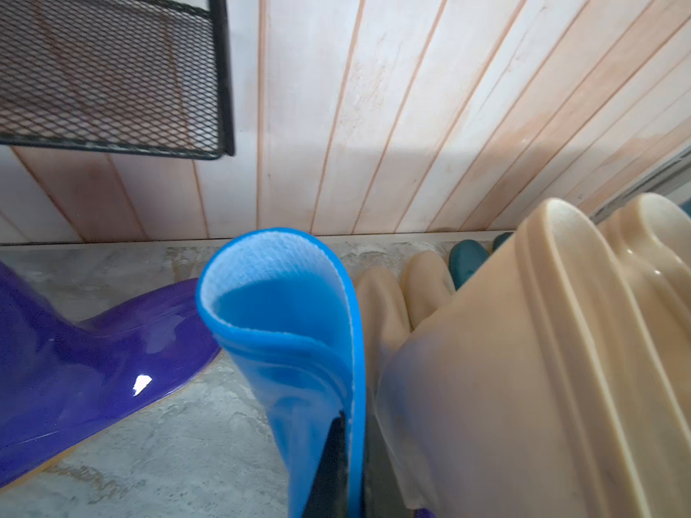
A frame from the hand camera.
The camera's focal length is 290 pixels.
The range from the camera to point [63, 219] is three hundred twenty-four millimetres.
Of point [485, 228] and point [513, 370], the one with the larger depth is point [485, 228].
The distance from the camera to point [81, 178] is two hundred eighty-nine millimetres.
Looking through the camera, point [111, 254] is about three hundred forty-three millimetres away.
A string stretched from point [63, 219] to point [81, 178] would measure seventy millimetres.
As far as I can tell, point [272, 130] is two hundred eighty-nine millimetres from the camera.
Measured from the camera, point [263, 458] is two hundred eighty-five millimetres away.
Point [263, 458] lies at a distance from point [513, 370] of about two hundred sixty-two millimetres.
